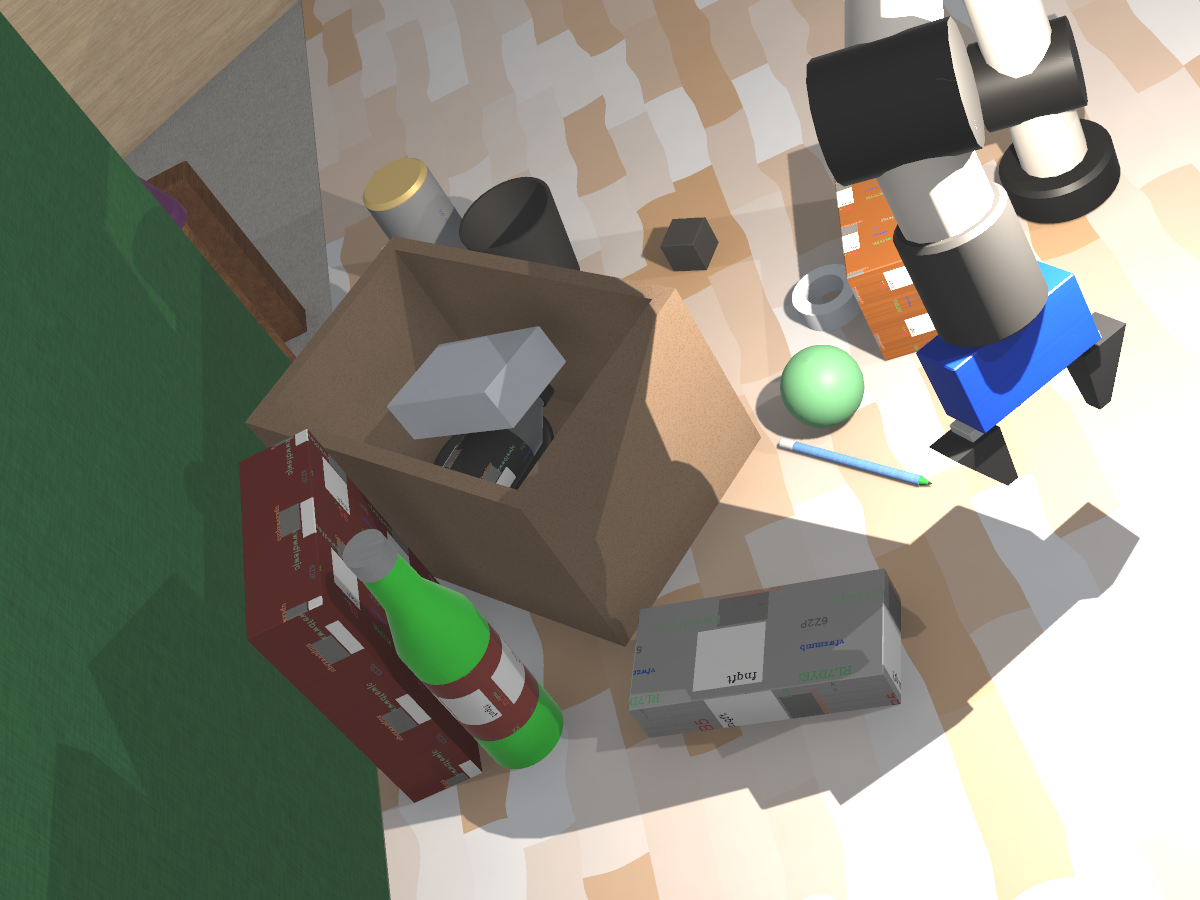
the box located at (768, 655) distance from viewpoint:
115 centimetres
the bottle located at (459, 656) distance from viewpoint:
114 centimetres
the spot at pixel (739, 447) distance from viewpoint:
132 centimetres
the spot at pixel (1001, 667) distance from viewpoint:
112 centimetres
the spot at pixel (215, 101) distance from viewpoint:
369 centimetres
